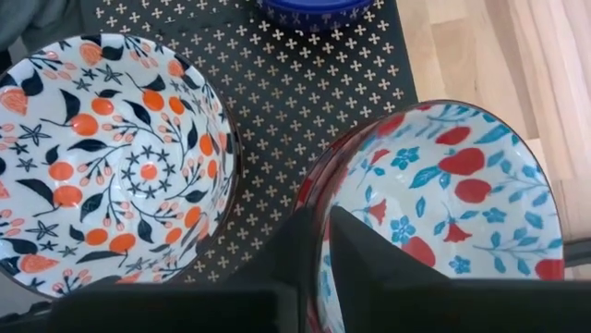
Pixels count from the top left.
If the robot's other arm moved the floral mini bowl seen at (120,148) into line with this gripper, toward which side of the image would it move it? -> right
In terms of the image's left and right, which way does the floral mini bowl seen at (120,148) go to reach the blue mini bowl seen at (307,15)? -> right
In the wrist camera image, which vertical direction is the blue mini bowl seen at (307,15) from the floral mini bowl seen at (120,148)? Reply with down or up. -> up
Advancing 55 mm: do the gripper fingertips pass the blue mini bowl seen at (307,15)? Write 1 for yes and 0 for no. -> 0
